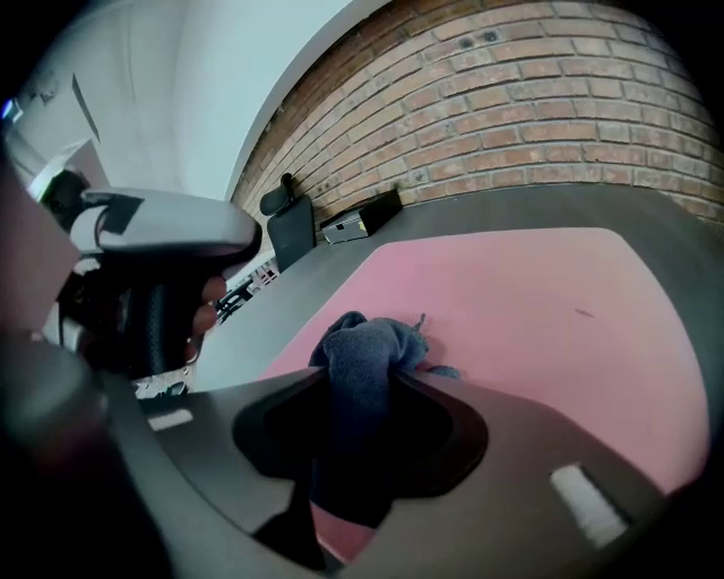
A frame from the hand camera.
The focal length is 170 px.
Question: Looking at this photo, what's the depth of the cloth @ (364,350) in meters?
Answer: 0.09 m or so.

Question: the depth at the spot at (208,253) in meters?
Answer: Looks like 0.06 m.

